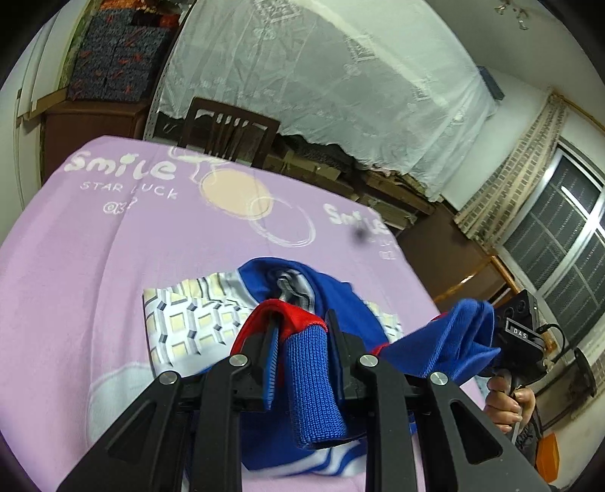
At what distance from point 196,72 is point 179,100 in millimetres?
137

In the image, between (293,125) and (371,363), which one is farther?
(293,125)

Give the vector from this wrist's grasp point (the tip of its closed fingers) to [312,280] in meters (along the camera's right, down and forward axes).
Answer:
(0.010, -0.008, 0.145)

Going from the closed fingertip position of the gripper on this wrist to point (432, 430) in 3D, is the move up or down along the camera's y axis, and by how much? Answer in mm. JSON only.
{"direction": "down", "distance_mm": 18}

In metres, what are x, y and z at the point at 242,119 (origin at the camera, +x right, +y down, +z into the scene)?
(-0.221, -0.493, 0.707)

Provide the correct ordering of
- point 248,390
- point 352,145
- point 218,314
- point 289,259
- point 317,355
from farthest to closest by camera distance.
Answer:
point 352,145 → point 289,259 → point 218,314 → point 317,355 → point 248,390

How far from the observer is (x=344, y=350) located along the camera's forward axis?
0.09 metres

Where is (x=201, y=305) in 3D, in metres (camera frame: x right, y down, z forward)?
(-0.109, 0.051, 0.226)

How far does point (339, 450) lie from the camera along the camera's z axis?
7.14 inches

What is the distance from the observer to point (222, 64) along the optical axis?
633mm

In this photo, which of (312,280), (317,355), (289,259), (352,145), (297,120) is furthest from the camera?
(352,145)

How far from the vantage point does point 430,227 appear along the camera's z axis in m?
1.57

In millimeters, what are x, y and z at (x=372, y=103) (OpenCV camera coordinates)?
(345, -776, 958)

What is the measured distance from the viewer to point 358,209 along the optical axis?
27.84 inches

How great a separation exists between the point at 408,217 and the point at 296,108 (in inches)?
44.34

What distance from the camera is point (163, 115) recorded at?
781mm

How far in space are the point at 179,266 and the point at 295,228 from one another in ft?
0.84

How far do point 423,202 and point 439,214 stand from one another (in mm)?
177

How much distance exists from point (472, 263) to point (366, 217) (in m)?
1.12

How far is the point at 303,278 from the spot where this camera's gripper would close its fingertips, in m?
0.14

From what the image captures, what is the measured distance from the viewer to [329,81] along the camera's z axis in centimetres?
83.0

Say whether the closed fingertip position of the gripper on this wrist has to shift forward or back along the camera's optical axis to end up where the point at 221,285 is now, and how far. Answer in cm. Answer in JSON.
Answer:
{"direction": "forward", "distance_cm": 12.3}

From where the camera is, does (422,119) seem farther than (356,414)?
Yes

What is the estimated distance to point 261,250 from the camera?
0.36 meters

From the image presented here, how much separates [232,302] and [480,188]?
5.708ft

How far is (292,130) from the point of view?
97.7cm

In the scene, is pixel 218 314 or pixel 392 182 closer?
pixel 218 314
